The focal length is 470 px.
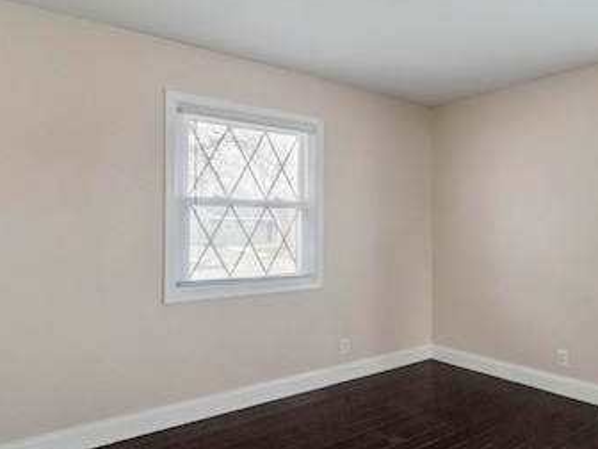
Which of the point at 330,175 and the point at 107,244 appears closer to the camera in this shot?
the point at 107,244

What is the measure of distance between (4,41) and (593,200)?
3.88m

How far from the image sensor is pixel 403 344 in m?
4.43

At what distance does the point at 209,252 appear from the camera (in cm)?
358

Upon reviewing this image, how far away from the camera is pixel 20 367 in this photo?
9.74 ft

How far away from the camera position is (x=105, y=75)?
320 centimetres

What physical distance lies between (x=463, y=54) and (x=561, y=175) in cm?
125

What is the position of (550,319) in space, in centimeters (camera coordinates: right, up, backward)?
(206, -78, -346)

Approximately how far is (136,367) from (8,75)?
184cm

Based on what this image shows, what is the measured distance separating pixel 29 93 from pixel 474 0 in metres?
2.54

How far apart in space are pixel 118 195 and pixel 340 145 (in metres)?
1.78

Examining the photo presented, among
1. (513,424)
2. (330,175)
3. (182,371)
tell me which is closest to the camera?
(513,424)

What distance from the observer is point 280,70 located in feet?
12.5

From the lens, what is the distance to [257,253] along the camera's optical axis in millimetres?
3779

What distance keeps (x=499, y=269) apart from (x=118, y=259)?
9.76ft

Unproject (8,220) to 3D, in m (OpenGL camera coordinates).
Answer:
(-1.53, 0.02, -2.96)

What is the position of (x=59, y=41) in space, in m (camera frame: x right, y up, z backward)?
(-1.33, 1.06, -3.08)

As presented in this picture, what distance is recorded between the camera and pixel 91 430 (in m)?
3.12

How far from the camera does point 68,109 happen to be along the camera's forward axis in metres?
3.10

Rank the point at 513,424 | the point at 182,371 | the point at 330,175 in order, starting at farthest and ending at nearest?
the point at 330,175, the point at 182,371, the point at 513,424

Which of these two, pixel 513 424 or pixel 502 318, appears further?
pixel 502 318

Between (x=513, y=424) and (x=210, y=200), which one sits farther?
(x=210, y=200)

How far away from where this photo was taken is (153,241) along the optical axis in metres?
3.34
